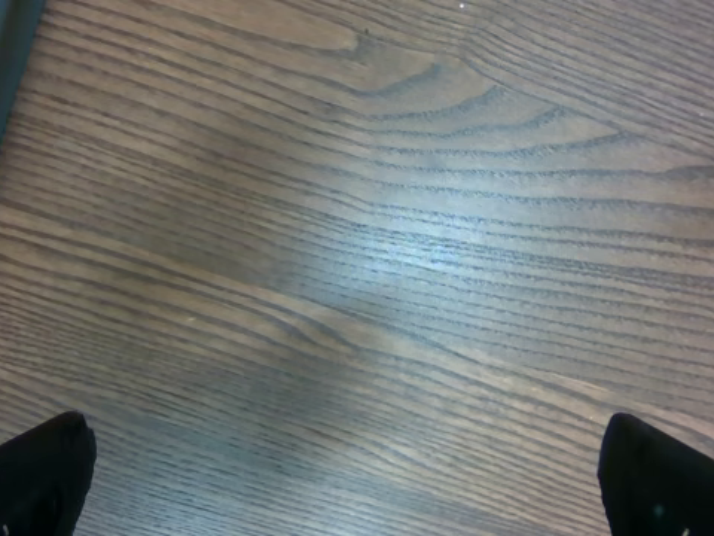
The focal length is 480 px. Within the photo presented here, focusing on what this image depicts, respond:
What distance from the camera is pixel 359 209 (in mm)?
221

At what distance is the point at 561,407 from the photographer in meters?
0.23

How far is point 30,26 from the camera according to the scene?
0.646ft

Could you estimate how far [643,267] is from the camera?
237 mm

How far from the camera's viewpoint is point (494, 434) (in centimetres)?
23.2

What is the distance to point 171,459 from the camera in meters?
0.22

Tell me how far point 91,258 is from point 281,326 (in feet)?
0.29

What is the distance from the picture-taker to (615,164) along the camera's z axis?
0.23 m

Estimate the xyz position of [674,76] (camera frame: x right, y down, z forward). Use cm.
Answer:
(15.2, -9.2, 23.5)

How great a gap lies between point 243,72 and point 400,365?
0.494 ft

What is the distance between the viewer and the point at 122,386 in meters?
0.21

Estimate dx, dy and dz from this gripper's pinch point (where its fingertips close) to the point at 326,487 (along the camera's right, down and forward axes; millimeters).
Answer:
(-10, 68, 129)

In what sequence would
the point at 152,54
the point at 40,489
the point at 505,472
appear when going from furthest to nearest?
the point at 505,472 > the point at 152,54 > the point at 40,489

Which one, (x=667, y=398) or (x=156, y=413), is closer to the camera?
(x=156, y=413)

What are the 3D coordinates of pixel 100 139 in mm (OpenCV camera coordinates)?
(-113, -57, 207)

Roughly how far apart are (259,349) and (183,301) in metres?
0.04

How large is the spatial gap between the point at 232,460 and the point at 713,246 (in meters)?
0.25

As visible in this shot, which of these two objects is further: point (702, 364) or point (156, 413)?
point (702, 364)

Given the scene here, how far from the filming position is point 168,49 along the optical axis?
8.24 inches

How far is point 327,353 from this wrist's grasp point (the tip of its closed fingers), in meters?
0.13

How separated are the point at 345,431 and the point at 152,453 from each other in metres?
0.09

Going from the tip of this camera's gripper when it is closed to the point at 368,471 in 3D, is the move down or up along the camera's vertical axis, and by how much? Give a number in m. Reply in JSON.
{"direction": "down", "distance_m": 0.061}

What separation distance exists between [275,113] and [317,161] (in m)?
0.03

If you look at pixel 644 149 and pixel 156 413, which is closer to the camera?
pixel 156 413

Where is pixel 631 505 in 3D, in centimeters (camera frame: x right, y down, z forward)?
(4.6, 4.0, 8.1)

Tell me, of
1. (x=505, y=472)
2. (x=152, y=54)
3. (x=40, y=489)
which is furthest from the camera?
(x=505, y=472)

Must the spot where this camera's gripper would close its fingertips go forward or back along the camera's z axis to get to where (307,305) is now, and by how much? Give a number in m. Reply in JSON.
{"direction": "forward", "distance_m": 0.125}
